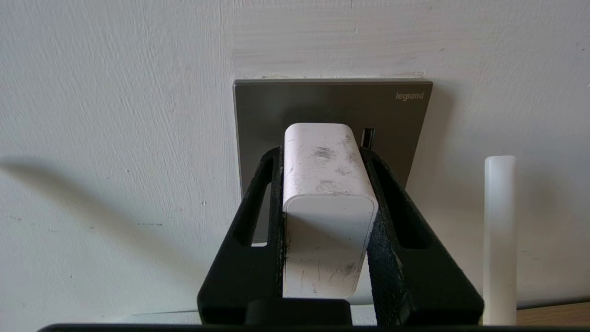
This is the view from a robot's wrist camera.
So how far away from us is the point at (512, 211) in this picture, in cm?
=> Approximately 13.7 centimetres.
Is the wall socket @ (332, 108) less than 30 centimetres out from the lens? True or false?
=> True.
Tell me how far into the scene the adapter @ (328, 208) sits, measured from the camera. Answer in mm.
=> The depth is 91 millimetres.
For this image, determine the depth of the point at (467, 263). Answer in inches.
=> Approximately 8.0 inches.
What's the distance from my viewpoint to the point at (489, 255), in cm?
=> 14.1 centimetres.
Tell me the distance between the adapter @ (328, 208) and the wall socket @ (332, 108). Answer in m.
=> My estimate is 0.054 metres.
